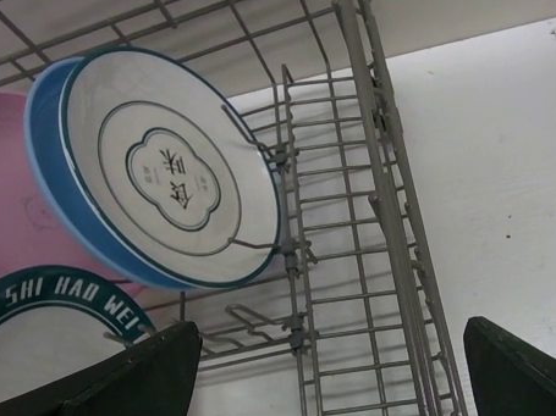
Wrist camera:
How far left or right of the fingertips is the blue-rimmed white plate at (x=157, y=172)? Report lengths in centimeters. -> 13.6 centimeters to the left
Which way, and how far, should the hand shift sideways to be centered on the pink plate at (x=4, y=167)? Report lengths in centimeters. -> 24.8 centimeters to the left
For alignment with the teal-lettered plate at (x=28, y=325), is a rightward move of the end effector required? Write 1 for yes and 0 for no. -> 0
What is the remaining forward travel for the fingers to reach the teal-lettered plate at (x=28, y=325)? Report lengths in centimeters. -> around 8.5 centimeters
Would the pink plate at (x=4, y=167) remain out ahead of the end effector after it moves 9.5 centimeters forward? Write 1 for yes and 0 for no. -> 1
